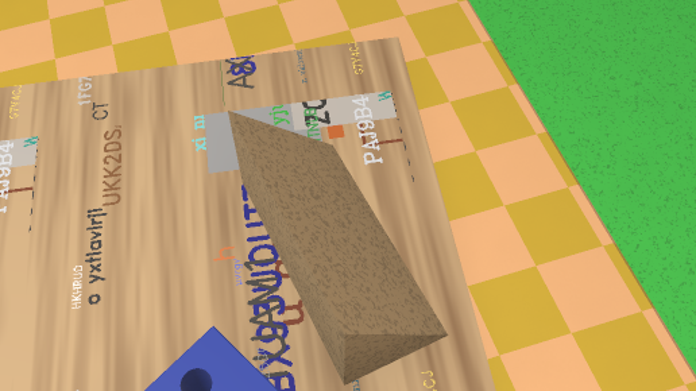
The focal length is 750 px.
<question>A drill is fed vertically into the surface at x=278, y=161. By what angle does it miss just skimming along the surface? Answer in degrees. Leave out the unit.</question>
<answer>40</answer>
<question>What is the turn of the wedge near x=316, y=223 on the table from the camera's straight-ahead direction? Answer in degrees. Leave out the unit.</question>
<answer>28</answer>
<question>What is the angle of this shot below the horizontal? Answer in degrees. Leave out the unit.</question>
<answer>59</answer>
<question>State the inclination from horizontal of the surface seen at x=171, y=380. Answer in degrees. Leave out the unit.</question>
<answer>0</answer>
